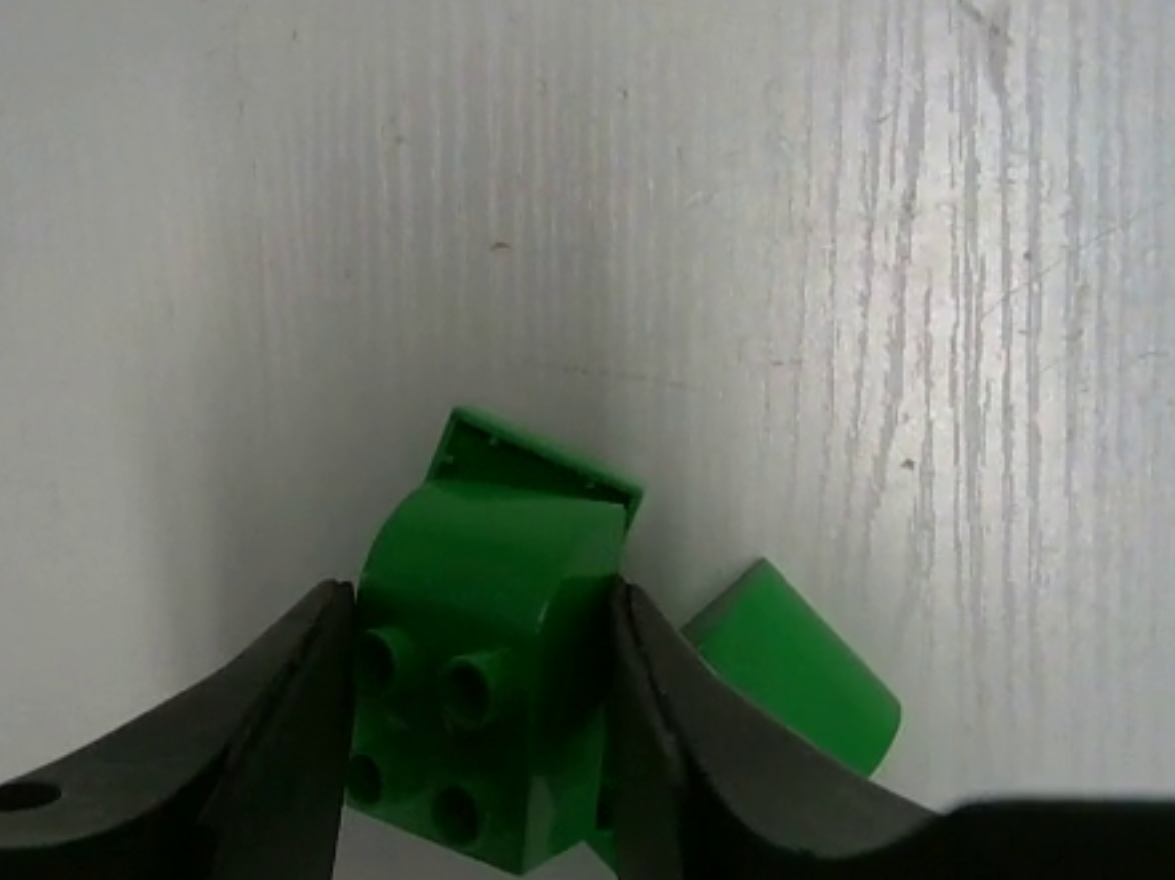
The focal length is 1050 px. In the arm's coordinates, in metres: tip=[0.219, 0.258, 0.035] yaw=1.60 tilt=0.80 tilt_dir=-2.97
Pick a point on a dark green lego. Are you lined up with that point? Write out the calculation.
Dark green lego: at (488, 572)
Spot straight below the gripper: (484, 609)
Gap right in the picture ≈ 0.003 m
Gap up in the picture ≈ 0.008 m
Picture right, in the arm's axes = (cos(yaw), sin(yaw)) = (cos(1.60), sin(1.60)) = (-0.029, 1.000)
Picture up, in the arm's axes = (-sin(yaw), cos(yaw)) = (-1.000, -0.029)
Move = gap right × picture right + gap up × picture up = 0.003 × (-0.029, 1.000) + 0.008 × (-1.000, -0.029) = (-0.008, 0.003) m
Goal = tip + move = (0.219, 0.258) + (-0.008, 0.003) = (0.211, 0.261) m
Distance to move = √((-0.008)² + 0.003²) = 0.009 m
Lined up (within 0.02 m)? 0.009 < 0.02, so yes
